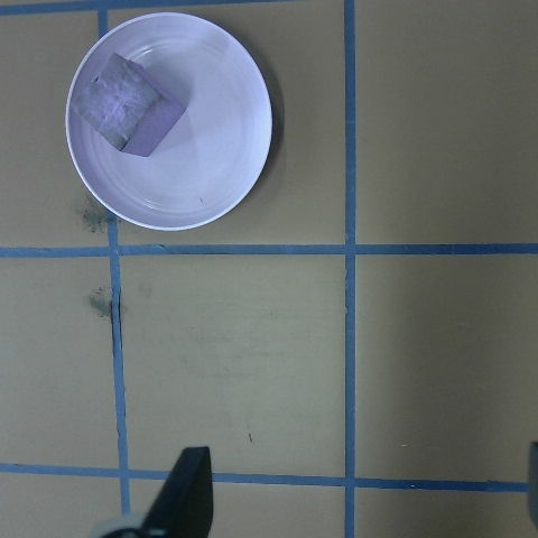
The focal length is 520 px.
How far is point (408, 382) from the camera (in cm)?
51.4
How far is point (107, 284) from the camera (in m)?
0.531
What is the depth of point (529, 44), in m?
0.474
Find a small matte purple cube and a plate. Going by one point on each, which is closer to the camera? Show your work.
Small matte purple cube: pixel (124, 103), depth ~ 44.8 cm
Plate: pixel (209, 159), depth ~ 50.6 cm
Compare the depths: 44.8 < 50.6
Closer: small matte purple cube
